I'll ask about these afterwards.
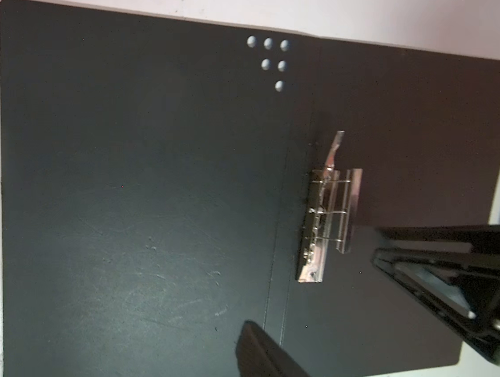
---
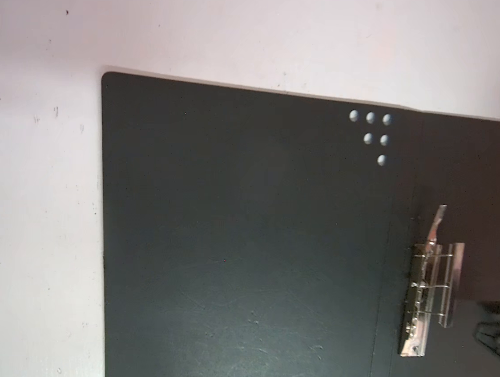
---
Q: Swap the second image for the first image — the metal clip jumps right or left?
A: left
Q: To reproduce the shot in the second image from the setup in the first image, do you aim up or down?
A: up
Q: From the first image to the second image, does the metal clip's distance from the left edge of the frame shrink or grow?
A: grow
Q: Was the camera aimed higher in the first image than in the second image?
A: no
